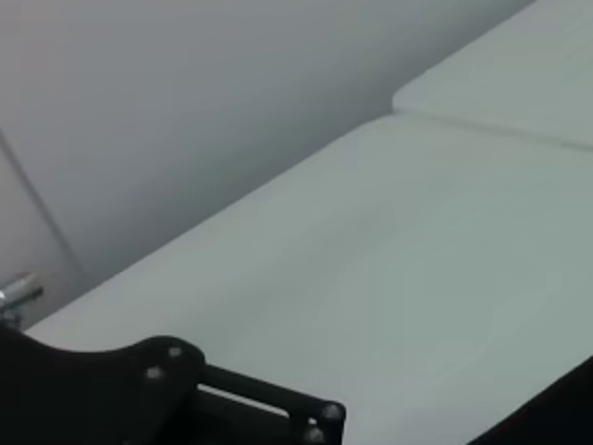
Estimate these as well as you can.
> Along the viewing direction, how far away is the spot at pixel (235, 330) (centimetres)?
64.7 centimetres or so.
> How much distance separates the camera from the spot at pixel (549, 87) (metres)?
Somewhere near 0.745 metres.
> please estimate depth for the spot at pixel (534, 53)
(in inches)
Its depth is about 31.6 inches.
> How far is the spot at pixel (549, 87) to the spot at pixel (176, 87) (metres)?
Just about 0.253 metres.
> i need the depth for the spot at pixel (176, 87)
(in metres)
Somewhere near 0.857 metres.
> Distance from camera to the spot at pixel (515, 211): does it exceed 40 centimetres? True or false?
True.
